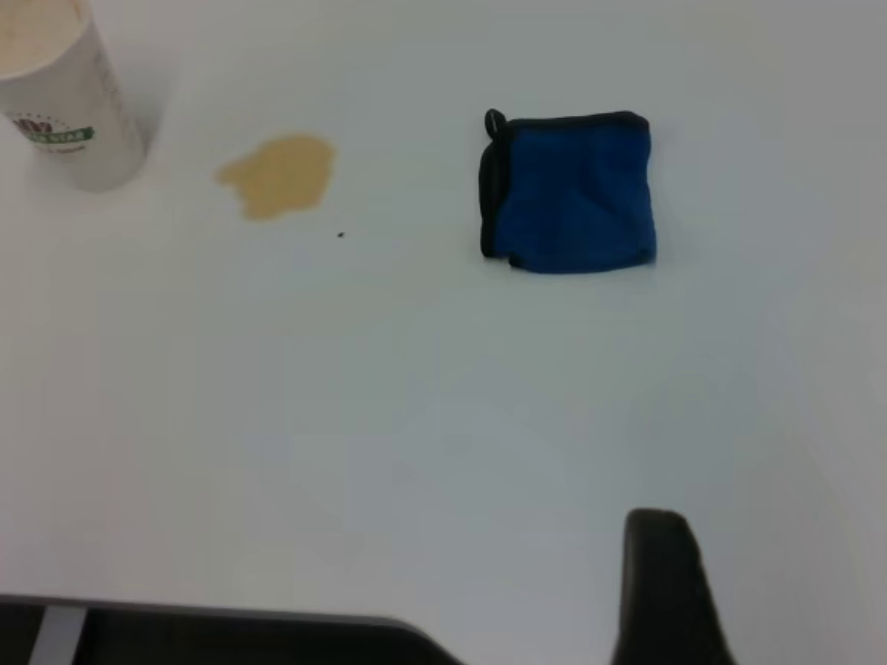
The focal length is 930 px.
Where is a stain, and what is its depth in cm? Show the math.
Position in the image: (279, 175)
Opposite edges: (237, 199), (336, 150)
Apparent size = √((336 - 237)² + (199 - 150)²) = 110 px
True size ≈ 7.6 cm
Distance from the camera = focal length · true size / apparent size = 930 · 7.6 / 110 = 64.3 cm
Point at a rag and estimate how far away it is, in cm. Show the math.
Position in the image: (569, 193)
Opposite edges: (479, 191), (649, 191)
Apparent size = 649 - 479 = 170 px
True size ≈ 10.8 cm
Distance from the camera = focal length · true size / apparent size = 930 · 10.8 / 170 = 59.1 cm
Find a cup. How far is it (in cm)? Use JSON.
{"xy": [64, 90], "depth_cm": 55.4}
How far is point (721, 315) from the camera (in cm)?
55.2
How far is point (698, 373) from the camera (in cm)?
53.4
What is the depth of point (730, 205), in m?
0.59
